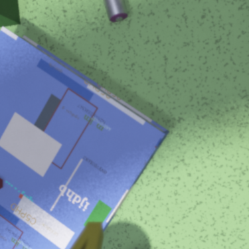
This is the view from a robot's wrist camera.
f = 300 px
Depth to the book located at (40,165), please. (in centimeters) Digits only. 21.4
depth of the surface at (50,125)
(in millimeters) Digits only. 211
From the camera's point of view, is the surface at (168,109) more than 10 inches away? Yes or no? no
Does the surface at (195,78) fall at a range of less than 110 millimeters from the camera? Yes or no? no
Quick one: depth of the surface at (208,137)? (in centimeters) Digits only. 20.7
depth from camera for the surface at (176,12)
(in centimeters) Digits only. 21.0
